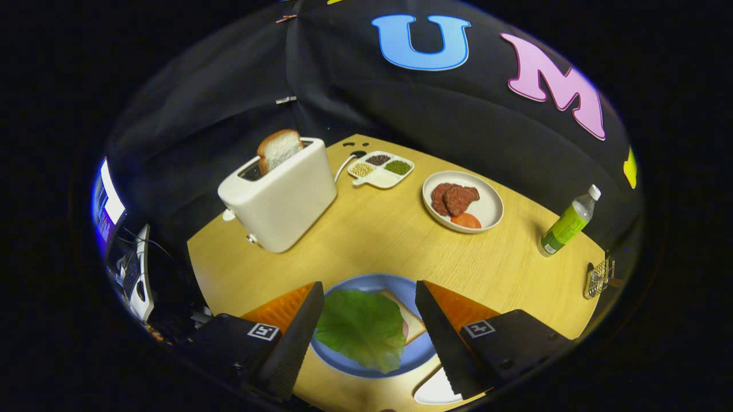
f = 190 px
The white plate at [489, 209] is it farther from camera than the white divided dish at [382, 168]?
no
From the camera's point of view, is the blue plate at [409, 289] or the tomato slice at [465, 220] farther away?
the tomato slice
Out of the wooden table at [378, 240] and the white toaster at [283, 200], which is closer in?
the white toaster
quick q: the green leaf at [362, 329] farther from cam than the spot at [232, 123]?
no
Quick one: how much further out is the spot at [386, 212] than the spot at [272, 190] (meters)?
0.150 metres
